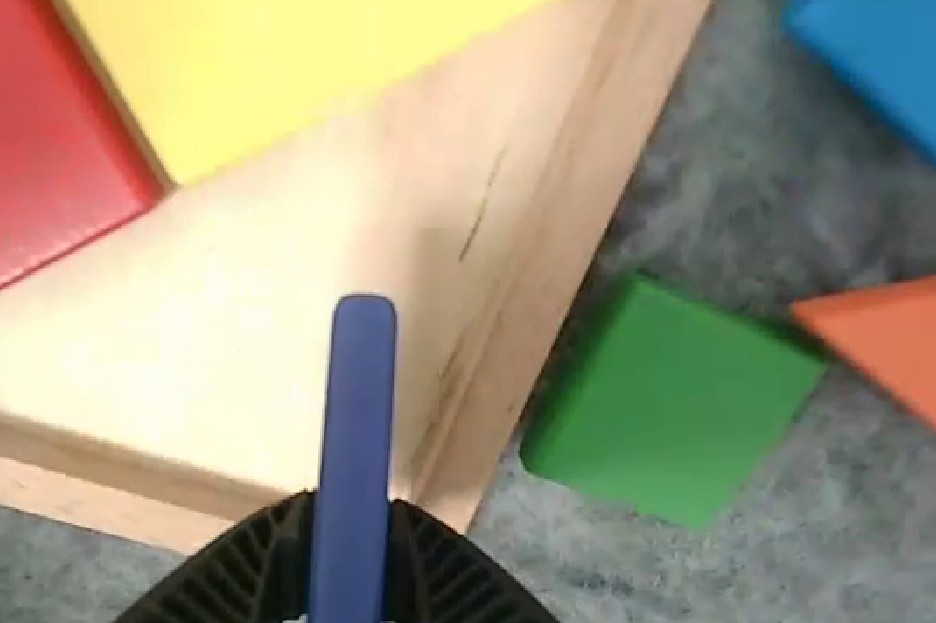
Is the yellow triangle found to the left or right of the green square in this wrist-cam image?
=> left
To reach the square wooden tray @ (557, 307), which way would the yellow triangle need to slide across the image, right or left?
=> right
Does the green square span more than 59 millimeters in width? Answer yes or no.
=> no
